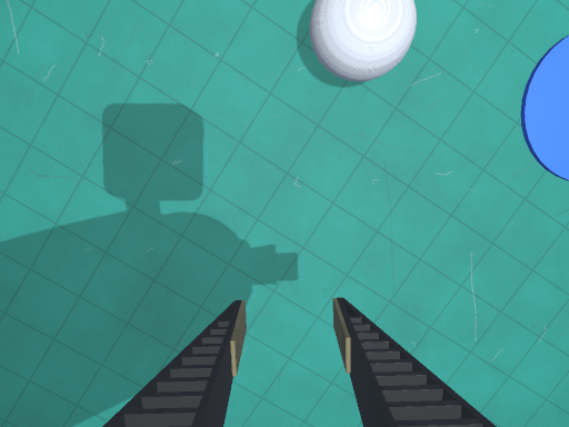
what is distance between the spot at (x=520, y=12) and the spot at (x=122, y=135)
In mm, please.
about 260 millimetres
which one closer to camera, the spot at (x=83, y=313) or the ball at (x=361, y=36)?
the ball at (x=361, y=36)
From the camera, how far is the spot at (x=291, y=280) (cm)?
about 26 centimetres
